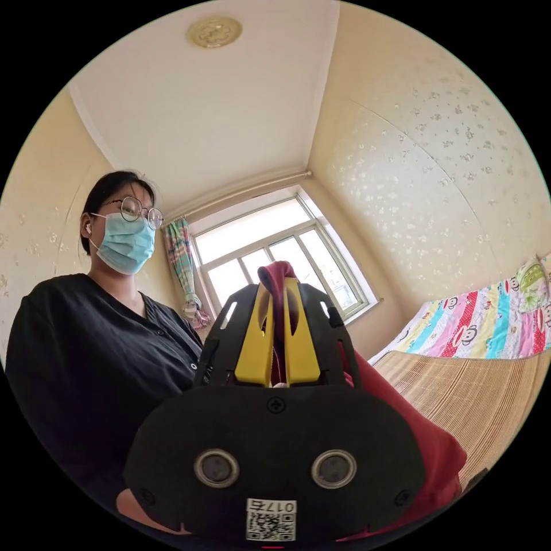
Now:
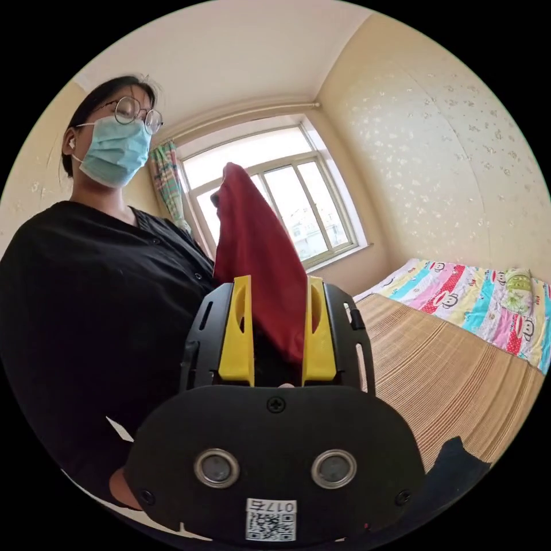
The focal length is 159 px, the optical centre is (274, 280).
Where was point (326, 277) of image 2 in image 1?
hidden
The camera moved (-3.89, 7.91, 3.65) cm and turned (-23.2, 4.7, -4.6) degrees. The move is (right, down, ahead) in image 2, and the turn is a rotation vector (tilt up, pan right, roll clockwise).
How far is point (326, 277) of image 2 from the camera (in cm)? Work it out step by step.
Match in image 1: hidden, so can't triangulate
Depth by eye ≈ 209.3 cm
